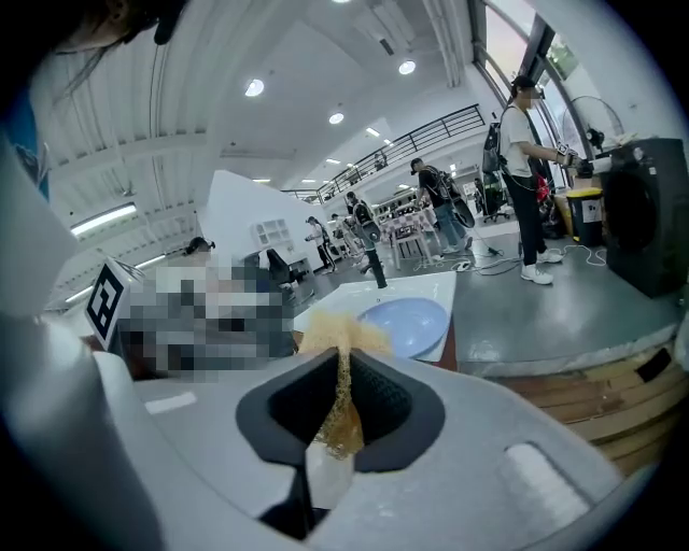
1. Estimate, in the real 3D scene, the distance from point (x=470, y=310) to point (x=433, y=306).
36 inches
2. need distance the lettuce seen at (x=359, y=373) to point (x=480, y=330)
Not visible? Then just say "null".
null
